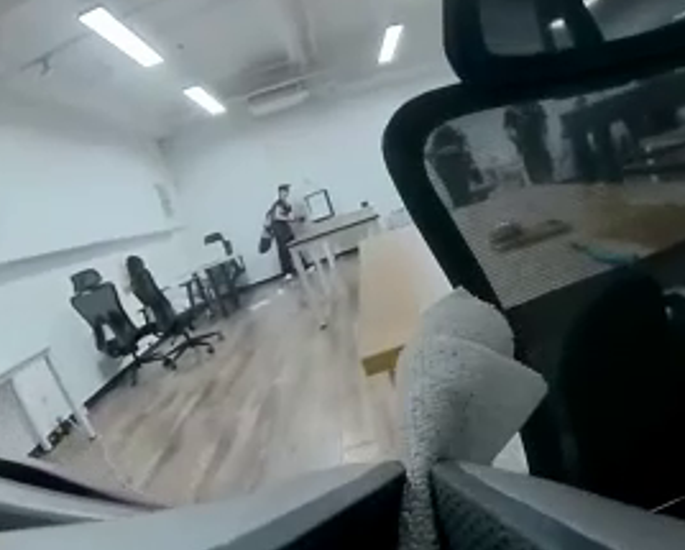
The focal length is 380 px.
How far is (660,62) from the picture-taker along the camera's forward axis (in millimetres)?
295

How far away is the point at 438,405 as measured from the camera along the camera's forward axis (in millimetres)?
109

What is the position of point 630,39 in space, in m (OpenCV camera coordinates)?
(0.299, -0.261, 0.303)

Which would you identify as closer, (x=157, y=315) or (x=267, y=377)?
(x=267, y=377)

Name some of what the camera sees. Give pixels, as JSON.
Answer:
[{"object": "black mesh-backed office chair", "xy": [612, 165]}, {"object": "pale grey waffle-textured cloth", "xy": [458, 369]}]

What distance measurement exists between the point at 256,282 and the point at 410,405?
5.427 meters

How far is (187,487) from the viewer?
1.642 m

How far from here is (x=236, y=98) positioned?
5.105 m

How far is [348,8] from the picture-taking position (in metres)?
3.621

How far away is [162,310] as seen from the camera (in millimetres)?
3619

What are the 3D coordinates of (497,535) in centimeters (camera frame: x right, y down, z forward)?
(3.1, 5.7, 6.9)

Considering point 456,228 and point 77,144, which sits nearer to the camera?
point 456,228

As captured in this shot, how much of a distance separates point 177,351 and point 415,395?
4203mm

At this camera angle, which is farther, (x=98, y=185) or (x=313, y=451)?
(x=98, y=185)

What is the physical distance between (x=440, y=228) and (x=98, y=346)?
404.2 centimetres

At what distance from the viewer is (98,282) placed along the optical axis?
355.0cm

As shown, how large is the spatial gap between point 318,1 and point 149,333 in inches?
142.86

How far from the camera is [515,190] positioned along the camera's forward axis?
345 millimetres
